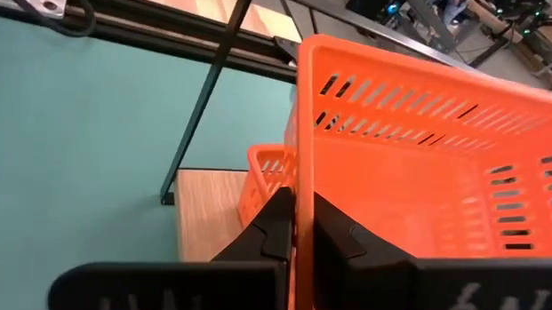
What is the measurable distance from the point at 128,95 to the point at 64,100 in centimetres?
4.5

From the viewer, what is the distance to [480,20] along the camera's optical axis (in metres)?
2.25

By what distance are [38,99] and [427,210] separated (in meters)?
0.27

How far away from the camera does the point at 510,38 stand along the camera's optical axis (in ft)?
7.65

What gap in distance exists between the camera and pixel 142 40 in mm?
262

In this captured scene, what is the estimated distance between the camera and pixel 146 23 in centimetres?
27.4

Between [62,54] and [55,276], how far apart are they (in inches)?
6.57

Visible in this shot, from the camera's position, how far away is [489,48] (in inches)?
98.91

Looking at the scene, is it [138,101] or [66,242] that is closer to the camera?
[66,242]

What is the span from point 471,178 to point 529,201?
0.03 m

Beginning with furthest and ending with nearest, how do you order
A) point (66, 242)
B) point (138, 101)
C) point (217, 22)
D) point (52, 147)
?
point (217, 22) > point (138, 101) > point (52, 147) > point (66, 242)

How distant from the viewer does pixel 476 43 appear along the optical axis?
8.636 ft

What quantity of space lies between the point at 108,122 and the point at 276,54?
211 millimetres

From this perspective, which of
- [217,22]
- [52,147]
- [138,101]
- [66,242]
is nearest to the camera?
[66,242]

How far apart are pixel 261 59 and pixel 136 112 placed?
0.529 ft

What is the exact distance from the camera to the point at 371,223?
0.17 metres

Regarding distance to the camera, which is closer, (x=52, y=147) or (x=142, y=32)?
(x=52, y=147)

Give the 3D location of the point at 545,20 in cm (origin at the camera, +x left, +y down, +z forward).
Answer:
(-220.5, -109.7, 238.9)

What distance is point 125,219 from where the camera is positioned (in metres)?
0.19

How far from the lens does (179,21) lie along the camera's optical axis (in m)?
0.29

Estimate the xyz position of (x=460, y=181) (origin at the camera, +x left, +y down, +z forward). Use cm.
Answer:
(-12.5, 1.8, 19.7)

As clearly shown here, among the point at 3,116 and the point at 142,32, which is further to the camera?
the point at 142,32

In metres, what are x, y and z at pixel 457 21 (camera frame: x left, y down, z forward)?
(-1.501, -1.103, 2.398)
